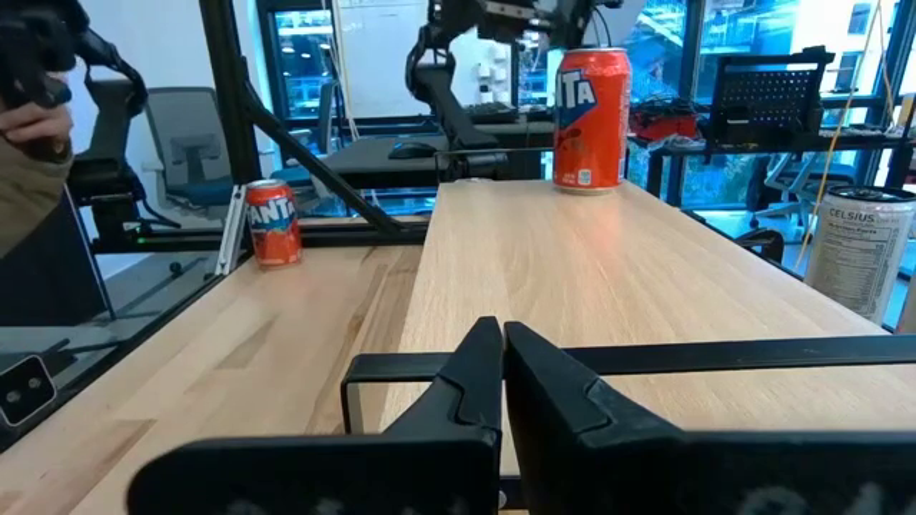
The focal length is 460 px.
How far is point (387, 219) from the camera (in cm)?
78.7
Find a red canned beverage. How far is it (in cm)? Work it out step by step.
Location: (593, 73)
Endpoints: (590, 192), (594, 49)
Size in the image = sqrt((594 - 590)**2 + (192 - 49)**2) = 143 px
Actual size ~ 12.0 cm
Distance from the camera = focal length * actual size / size in the image = 460 * 12.0 / 143 = 38.6 cm
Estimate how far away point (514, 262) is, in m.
0.270
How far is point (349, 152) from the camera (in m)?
1.364
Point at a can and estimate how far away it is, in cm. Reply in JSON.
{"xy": [866, 212], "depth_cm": 34.2}
